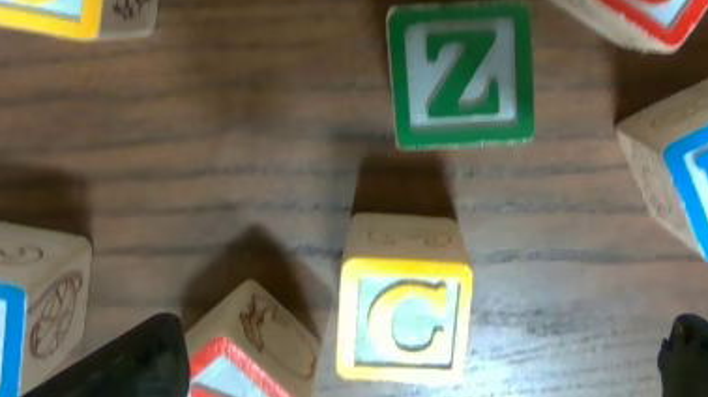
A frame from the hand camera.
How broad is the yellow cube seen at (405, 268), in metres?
0.029 metres

